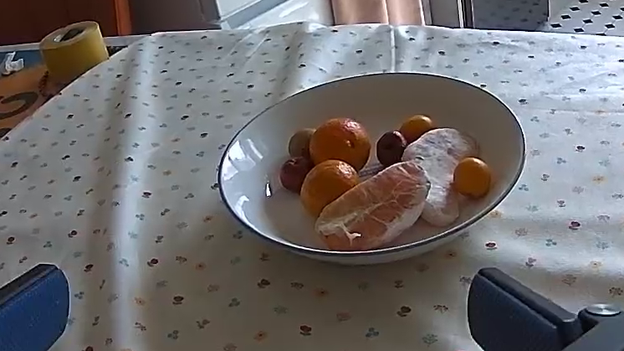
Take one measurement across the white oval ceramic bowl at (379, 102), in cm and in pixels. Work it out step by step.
Real size: about 19.9 cm
Opposite edges: (220, 188), (524, 150)
Size in pixels = sqrt((524 - 220)^2 + (188 - 150)^2) = 306 px
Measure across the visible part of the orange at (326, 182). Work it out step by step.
Real size: about 3.8 cm
Opposite edges: (302, 201), (350, 165)
Size in pixels = sqrt((350 - 302)^2 + (201 - 165)^2) = 60 px
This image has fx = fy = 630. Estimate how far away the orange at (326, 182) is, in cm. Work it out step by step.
Depth = focal length * real size / size in pixels = 630 * 3.8 / 60 = 39.9 cm
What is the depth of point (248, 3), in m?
1.29
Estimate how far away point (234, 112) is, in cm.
57.3
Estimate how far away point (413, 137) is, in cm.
44.4
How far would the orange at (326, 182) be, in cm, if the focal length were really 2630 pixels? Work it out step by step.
Depth = focal length * real size / size in pixels = 2630 * 3.8 / 60 = 166.6 cm
